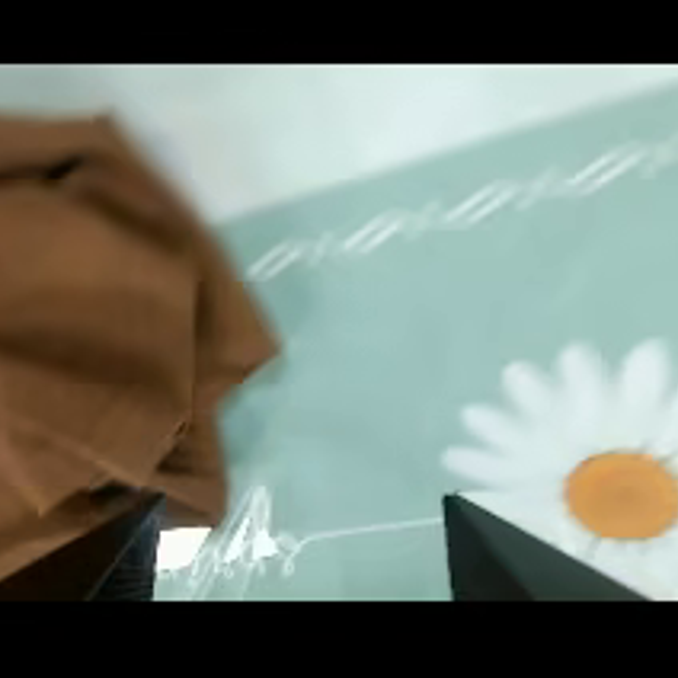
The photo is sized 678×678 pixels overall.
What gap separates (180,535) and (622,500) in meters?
0.187

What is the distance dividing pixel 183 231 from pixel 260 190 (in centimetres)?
3.2

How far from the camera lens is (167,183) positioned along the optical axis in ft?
0.848

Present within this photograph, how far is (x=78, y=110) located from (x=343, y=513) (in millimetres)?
187

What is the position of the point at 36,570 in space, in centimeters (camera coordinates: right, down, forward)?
(-5.9, 4.5, 13.8)

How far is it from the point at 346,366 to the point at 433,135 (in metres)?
0.088

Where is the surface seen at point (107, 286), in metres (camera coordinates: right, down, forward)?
(-0.083, -0.019, 0.259)

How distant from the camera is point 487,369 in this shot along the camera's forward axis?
0.266 metres

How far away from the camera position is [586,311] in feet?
0.822

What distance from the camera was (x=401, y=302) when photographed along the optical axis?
26.3cm

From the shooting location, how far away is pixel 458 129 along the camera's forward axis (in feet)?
0.774

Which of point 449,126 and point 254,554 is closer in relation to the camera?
point 449,126

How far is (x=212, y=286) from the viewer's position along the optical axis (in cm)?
26.8

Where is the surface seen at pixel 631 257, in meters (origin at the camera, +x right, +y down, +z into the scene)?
(0.093, -0.026, 0.241)

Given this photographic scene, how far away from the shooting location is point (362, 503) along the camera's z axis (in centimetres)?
30.3

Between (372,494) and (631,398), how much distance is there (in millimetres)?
105

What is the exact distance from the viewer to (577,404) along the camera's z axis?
0.869 ft

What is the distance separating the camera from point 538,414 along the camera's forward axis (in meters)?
0.269

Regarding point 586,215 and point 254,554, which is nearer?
point 586,215

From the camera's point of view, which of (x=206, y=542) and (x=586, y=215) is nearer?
(x=586, y=215)
